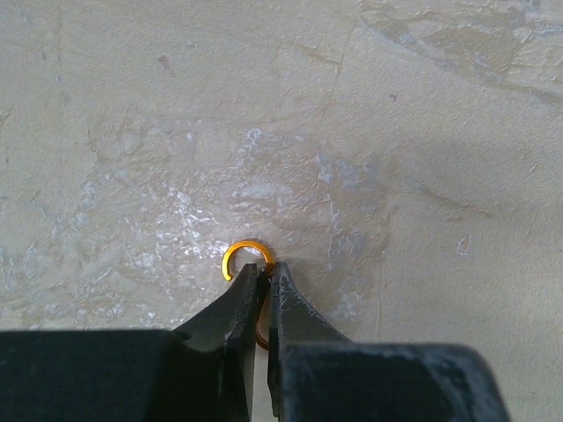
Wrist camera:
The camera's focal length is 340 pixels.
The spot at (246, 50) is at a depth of 16 centimeters.
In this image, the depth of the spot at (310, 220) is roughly 15 centimeters.
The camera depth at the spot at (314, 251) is 15 centimeters.
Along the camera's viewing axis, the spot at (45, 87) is 16 centimeters out.
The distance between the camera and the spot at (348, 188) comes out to 15 centimeters.
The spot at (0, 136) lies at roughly 16 centimeters from the camera.
